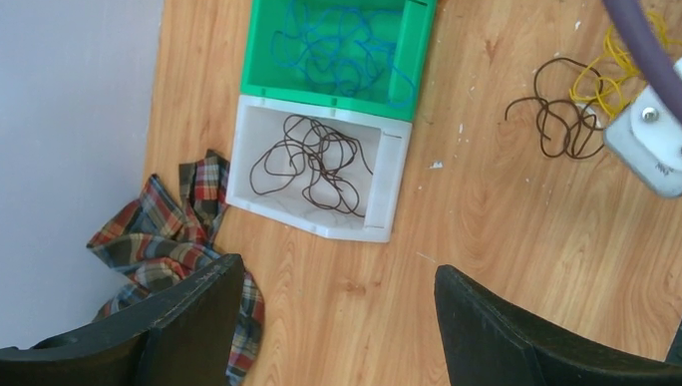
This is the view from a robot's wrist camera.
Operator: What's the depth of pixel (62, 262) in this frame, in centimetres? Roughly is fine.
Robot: That's 63 cm.
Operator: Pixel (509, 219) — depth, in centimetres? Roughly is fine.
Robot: I'd say 40 cm.
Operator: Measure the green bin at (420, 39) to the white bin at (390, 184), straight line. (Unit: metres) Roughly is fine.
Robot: approx 0.14 m
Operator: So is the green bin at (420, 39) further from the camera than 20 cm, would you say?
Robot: Yes.
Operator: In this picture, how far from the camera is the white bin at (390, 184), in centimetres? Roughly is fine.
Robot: Estimated at 42 cm.
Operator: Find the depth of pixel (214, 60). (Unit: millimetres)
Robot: The depth is 596 mm.
